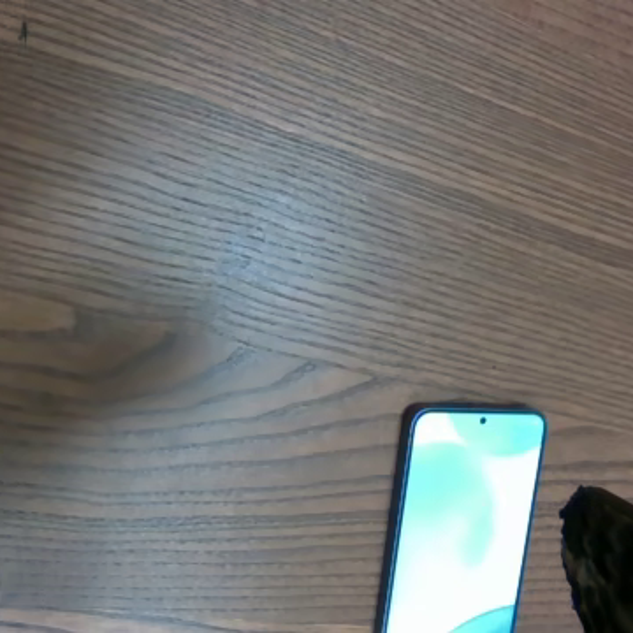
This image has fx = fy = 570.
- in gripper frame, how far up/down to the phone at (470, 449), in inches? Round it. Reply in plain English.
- Move 4 inches down.
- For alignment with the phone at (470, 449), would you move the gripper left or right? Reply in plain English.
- For the phone, it's right.
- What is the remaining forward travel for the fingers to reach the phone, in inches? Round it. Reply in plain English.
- 6 inches from the fingertips.
